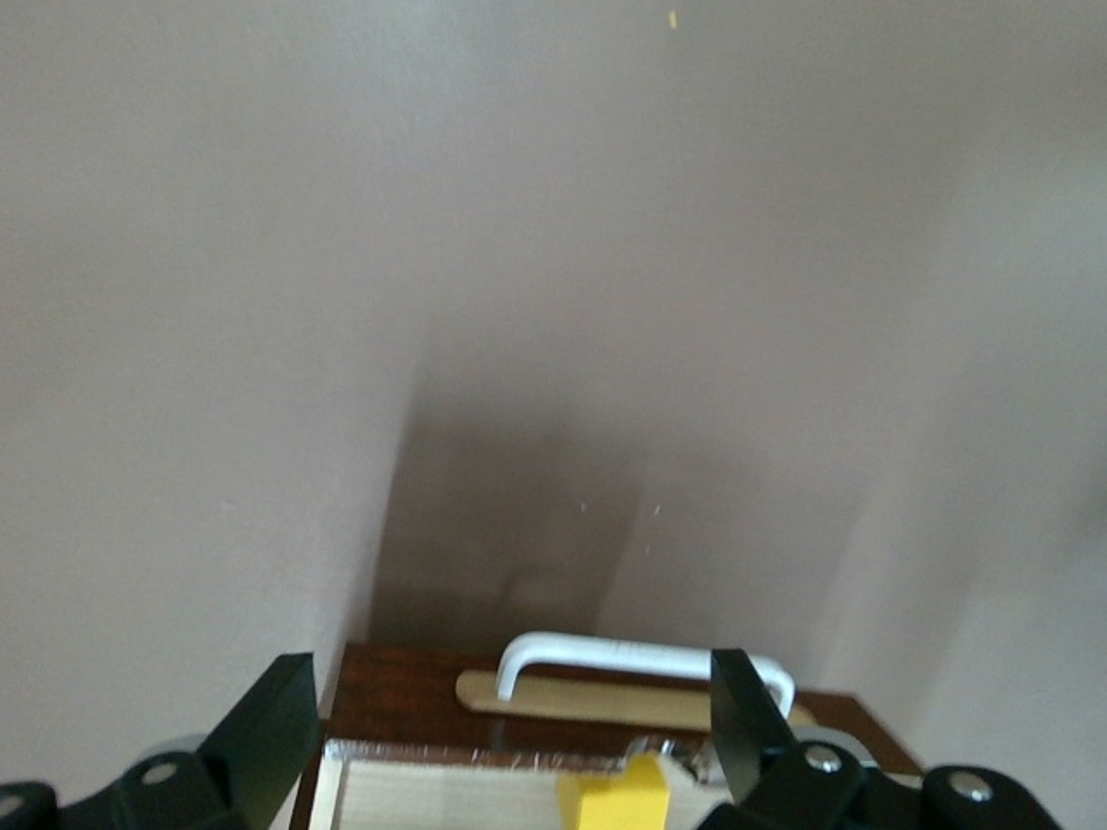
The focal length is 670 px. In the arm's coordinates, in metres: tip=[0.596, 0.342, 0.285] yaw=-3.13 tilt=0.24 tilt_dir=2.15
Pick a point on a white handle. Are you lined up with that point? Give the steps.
White handle: at (540, 647)
Where the gripper would land: (476, 374)
Gap right in the image ≈ 0.023 m
Gap up in the image ≈ -0.105 m
Image right, in the arm's axes = (cos(yaw), sin(yaw)) = (cos(-3.13), sin(-3.13)) = (-1.000, -0.012)
Image up, in the arm's axes = (-sin(yaw), cos(yaw)) = (0.012, -1.000)
Move = gap right × image right + gap up × image up = 0.023 × (-1.000, -0.012) + (-0.105) × (0.012, -1.000) = (-0.024, 0.105) m
Goal = tip + move = (0.596, 0.342) + (-0.024, 0.105) = (0.572, 0.447) m
Distance to move = √((-0.024)² + 0.105²) = 0.108 m
Lined up (within 0.02 m)? 0.108 ≥ 0.02, so no
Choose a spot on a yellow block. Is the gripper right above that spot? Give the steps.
Yellow block: at (632, 799)
Where the gripper would land: (476, 374)
Gap right in the image ≈ 0.065 m
Gap up in the image ≈ -0.186 m
Image right, in the arm's axes = (cos(yaw), sin(yaw)) = (cos(-3.13), sin(-3.13)) = (-1.000, -0.012)
Image up, in the arm's axes = (-sin(yaw), cos(yaw)) = (0.012, -1.000)
Move = gap right × image right + gap up × image up = 0.065 × (-1.000, -0.012) + (-0.186) × (0.012, -1.000) = (-0.067, 0.185) m
Goal = tip + move = (0.596, 0.342) + (-0.067, 0.185) = (0.529, 0.527) m
Distance to move = √((-0.067)² + 0.185²) = 0.197 m
Lined up (within 0.02 m)? 0.197 ≥ 0.02, so no
